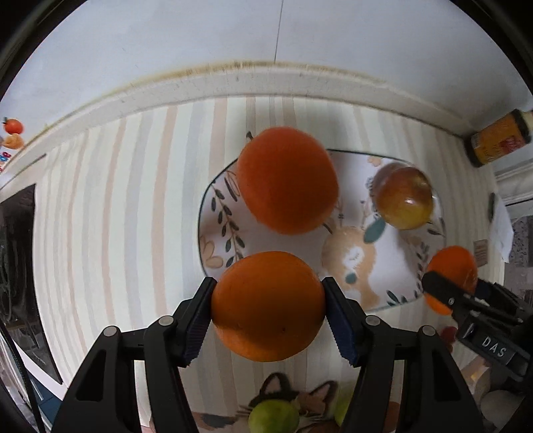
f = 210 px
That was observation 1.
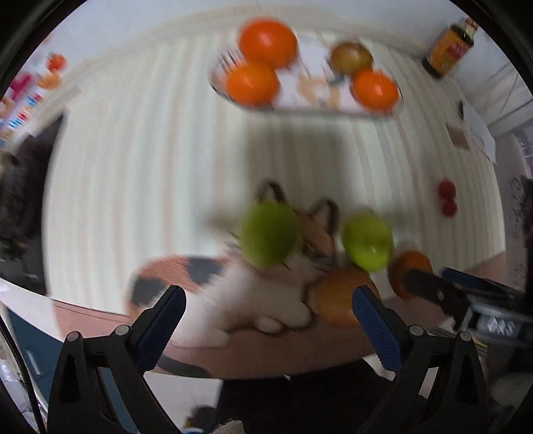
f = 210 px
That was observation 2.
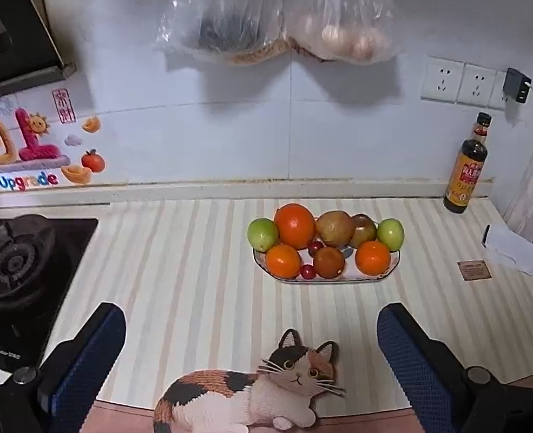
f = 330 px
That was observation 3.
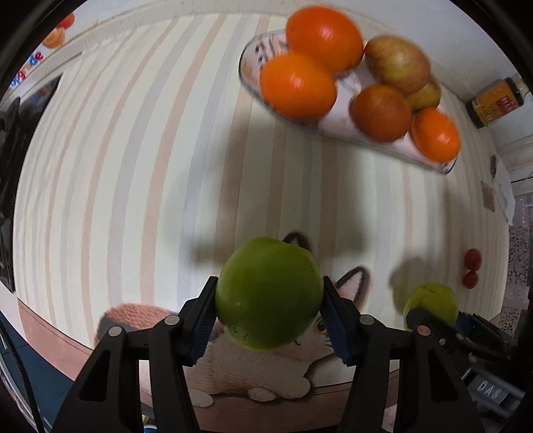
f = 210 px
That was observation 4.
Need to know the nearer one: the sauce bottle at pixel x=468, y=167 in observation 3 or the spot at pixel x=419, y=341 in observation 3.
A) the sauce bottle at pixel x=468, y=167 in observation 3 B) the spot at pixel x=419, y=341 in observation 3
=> B
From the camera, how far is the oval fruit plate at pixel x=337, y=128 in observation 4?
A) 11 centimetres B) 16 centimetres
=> B
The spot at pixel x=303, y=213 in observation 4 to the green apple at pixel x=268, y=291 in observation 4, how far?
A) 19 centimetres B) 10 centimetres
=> B
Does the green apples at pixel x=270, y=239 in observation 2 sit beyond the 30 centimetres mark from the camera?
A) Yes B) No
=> B
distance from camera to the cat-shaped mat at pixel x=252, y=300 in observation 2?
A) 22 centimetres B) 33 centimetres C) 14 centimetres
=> A
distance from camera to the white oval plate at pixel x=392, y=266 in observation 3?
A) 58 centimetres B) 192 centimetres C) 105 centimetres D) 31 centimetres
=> A
